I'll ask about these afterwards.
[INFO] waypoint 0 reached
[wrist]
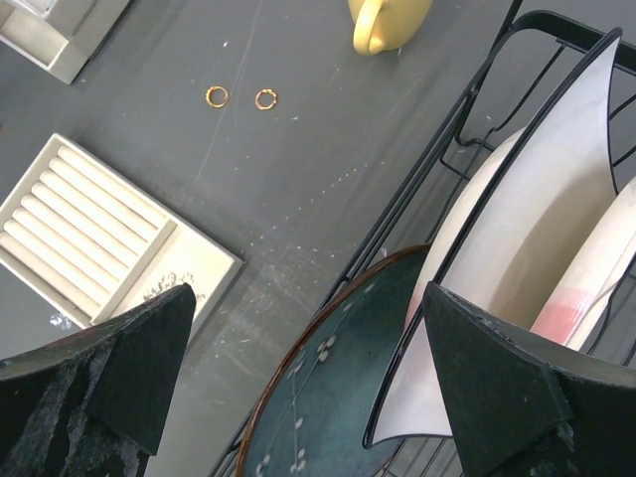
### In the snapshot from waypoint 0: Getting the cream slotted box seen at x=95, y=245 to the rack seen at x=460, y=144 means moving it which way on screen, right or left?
right

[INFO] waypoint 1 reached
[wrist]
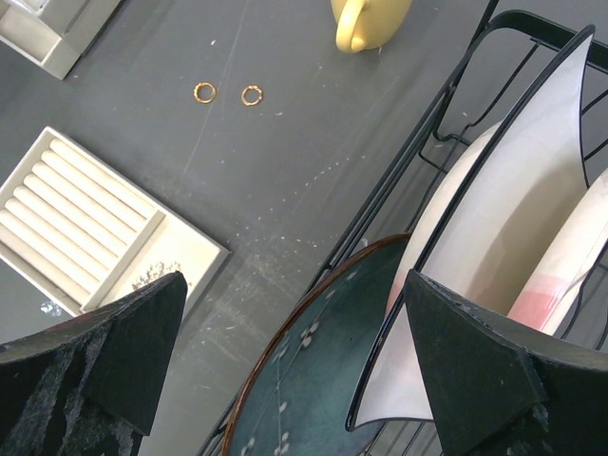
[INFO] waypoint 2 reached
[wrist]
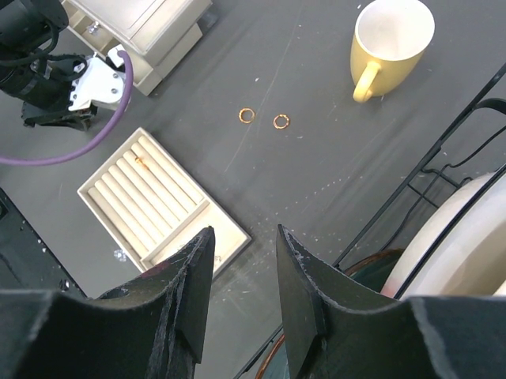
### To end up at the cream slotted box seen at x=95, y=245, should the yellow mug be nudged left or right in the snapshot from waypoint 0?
left

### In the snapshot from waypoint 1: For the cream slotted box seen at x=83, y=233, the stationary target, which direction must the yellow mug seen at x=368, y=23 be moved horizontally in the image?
left

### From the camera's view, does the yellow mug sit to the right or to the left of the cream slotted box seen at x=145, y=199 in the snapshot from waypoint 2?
right

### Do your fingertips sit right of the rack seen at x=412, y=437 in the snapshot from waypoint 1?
no

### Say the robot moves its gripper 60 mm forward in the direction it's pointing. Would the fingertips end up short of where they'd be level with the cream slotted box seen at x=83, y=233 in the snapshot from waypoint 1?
yes

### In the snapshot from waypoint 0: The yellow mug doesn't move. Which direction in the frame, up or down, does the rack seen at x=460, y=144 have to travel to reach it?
up

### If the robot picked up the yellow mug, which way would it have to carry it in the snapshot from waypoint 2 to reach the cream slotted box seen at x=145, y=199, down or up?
down

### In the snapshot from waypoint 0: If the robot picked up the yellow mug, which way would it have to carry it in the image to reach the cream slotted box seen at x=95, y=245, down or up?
down

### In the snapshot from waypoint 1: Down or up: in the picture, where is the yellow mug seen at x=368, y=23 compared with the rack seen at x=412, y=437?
up

